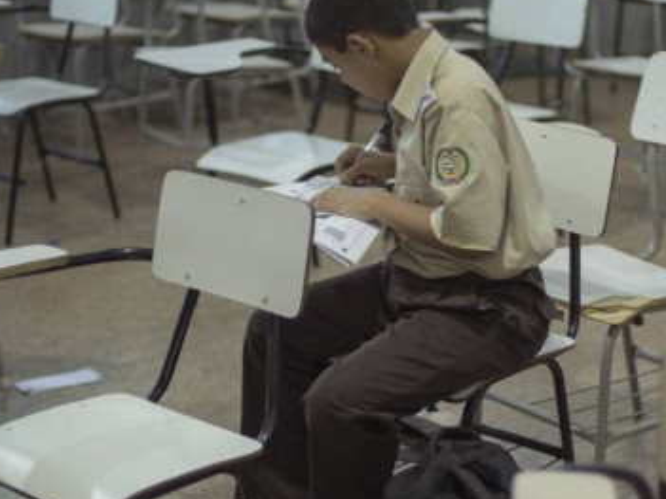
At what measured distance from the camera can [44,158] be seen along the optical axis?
5.24 m

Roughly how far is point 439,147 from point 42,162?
3076 mm

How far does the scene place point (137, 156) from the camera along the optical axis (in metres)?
5.93

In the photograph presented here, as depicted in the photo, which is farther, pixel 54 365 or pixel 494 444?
pixel 54 365

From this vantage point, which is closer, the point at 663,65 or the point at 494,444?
the point at 494,444

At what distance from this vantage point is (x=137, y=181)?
220 inches

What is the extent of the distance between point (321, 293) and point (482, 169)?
1.62 ft

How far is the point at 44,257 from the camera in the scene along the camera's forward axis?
2540 mm

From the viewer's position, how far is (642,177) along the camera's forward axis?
18.3 ft

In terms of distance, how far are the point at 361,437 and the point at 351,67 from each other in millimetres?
641

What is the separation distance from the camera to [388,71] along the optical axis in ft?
8.27

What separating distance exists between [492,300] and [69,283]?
2198mm

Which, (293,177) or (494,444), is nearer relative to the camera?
(494,444)

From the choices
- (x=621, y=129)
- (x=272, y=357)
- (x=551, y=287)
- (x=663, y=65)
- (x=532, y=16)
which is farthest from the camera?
(x=621, y=129)

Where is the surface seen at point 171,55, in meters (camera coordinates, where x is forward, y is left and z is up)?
(5.02, 0.56, 0.67)

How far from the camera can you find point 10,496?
312 cm

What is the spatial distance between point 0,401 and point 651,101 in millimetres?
1761

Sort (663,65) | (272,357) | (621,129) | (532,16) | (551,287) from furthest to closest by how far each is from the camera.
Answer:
(621,129)
(532,16)
(663,65)
(551,287)
(272,357)

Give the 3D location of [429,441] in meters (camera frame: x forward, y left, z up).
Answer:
(2.57, -0.17, -0.34)

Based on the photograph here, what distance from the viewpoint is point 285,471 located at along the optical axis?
2732 mm

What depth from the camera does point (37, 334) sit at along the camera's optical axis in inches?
159

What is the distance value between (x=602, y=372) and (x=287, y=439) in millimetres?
649

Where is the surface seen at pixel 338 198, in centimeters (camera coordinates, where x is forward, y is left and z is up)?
(258, -1, 9)
